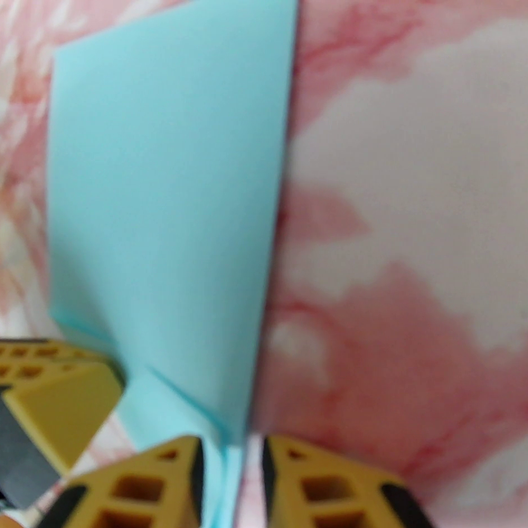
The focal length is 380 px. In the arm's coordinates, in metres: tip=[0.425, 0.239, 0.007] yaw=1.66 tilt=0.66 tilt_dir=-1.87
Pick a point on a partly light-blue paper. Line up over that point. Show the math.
Partly light-blue paper: at (170, 108)
Going straight down, the gripper lands at: (259, 446)
Error right in the image ≈ -0.023 m
Error up in the image ≈ 0.087 m
Image right, in the arm's axes = (cos(yaw), sin(yaw)) = (cos(1.66), sin(1.66)) = (-0.089, 0.996)
Image up, in the arm's axes = (-sin(yaw), cos(yaw)) = (-0.996, -0.089)
Move = error right · image right + error up · image up = -0.023 · (-0.089, 0.996) + 0.087 · (-0.996, -0.089) = (-0.085, -0.031) m
Goal = tip + move = (0.425, 0.239) + (-0.085, -0.031) = (0.340, 0.208) m
Length of the move = √((-0.085)² + (-0.031)²) = 0.090 m
Already lined up (within 0.02 m)? 0.090 ≥ 0.02, so no
